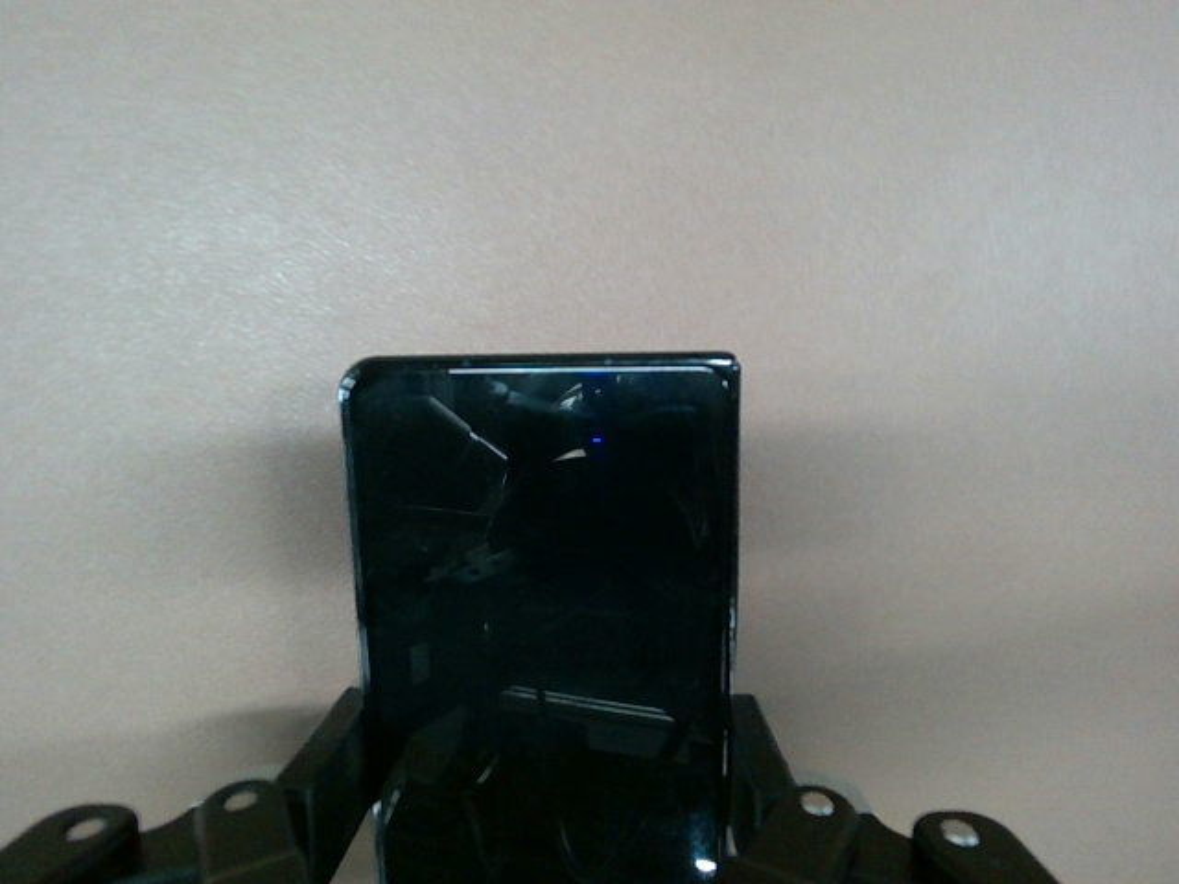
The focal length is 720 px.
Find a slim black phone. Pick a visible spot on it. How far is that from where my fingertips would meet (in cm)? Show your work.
Where the fingertips would meet: at (550, 719), depth: about 16.4 cm
Slim black phone: at (546, 498), depth: about 12.4 cm
Forward = object depth - fingertip depth = 12.4 - 16.4 = -4.0 cm
Right of the fingertips: about 0.2 cm
Down from the fingertips: about -5.4 cm
Straight-line distance = sqrt(forward^2 + right^2 + down^2) = sqrt((-4.0)^2 + 0.2^2 + (-5.4)^2) = 6.7 cm
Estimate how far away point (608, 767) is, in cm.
13.2
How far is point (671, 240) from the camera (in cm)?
16.0
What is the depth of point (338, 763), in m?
0.131
